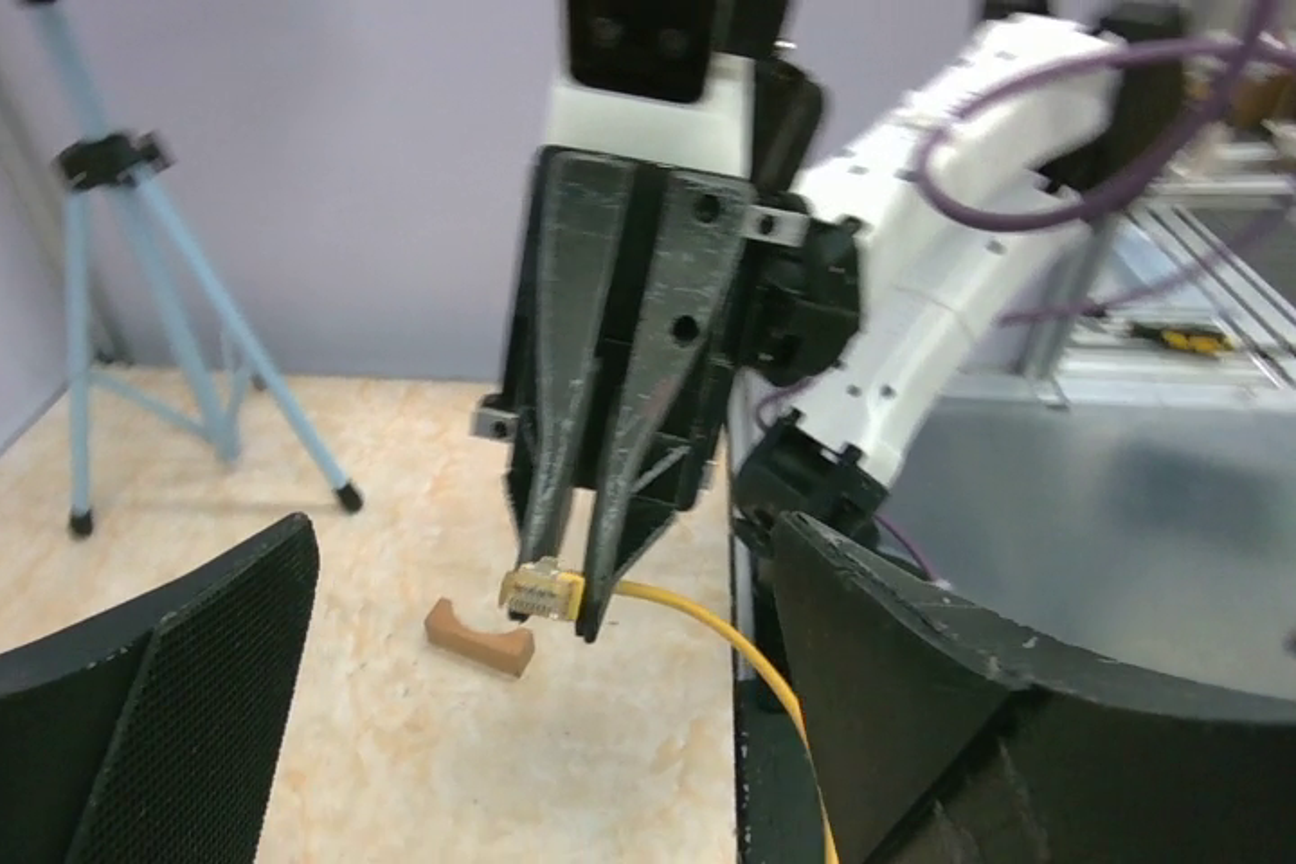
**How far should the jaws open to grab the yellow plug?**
1.7 cm.

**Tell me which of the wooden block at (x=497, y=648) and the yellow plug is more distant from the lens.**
The wooden block.

